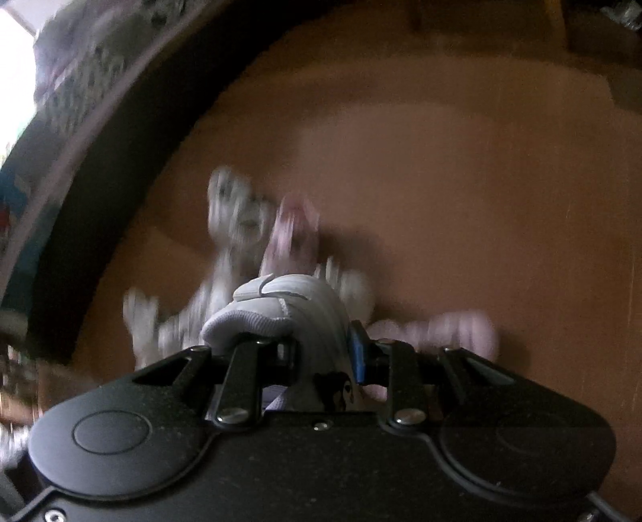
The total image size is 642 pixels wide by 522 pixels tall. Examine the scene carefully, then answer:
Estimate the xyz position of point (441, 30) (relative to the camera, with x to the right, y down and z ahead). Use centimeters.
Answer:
(29.0, -57.4, 52.9)

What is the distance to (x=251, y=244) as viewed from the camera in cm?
40.1

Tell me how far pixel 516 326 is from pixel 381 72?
558 mm

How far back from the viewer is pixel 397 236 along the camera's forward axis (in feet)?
1.201

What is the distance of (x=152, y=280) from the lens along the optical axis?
0.595m

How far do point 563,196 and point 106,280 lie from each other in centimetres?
107.3

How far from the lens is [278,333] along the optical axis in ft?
0.365

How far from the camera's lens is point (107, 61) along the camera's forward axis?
58.5cm

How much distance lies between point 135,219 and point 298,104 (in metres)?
0.598

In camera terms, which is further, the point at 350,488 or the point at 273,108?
the point at 273,108

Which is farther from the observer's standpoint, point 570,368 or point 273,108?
point 273,108

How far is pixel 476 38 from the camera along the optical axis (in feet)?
1.525

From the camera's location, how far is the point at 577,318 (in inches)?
8.87

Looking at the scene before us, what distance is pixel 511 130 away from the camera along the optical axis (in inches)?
13.62

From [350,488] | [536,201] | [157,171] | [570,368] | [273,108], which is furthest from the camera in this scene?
[157,171]

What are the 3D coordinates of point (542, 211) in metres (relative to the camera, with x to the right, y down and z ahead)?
(0.262, -0.063, 0.286)

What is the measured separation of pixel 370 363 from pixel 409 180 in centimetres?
35.1
